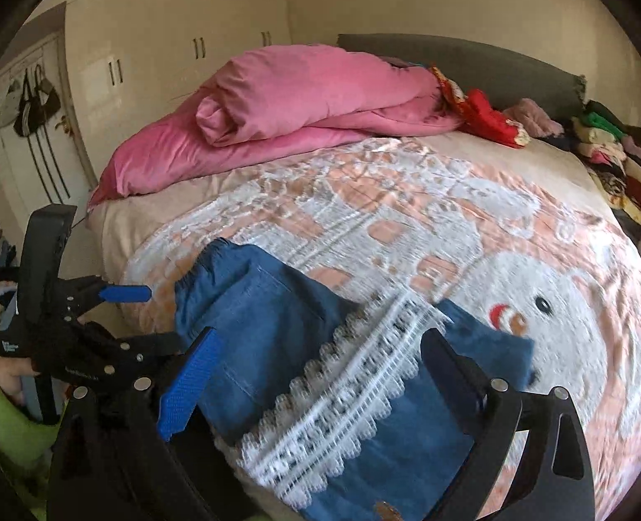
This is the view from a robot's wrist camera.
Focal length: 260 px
Input: Camera distance of the rumpled pink quilt seen at (306, 99)?
A. 1519 mm
B. 839 mm
C. 464 mm
D. 256 mm
Output: C. 464 mm
Input: What distance is there between the rumpled pink quilt seen at (306, 99) and the spot at pixel (234, 301)?
A. 292 mm
B. 448 mm
C. 687 mm
Output: B. 448 mm
Input: how far apart the spot at pixel (405, 138) and the spot at pixel (415, 219)
A. 498 mm
B. 236 mm
Output: A. 498 mm
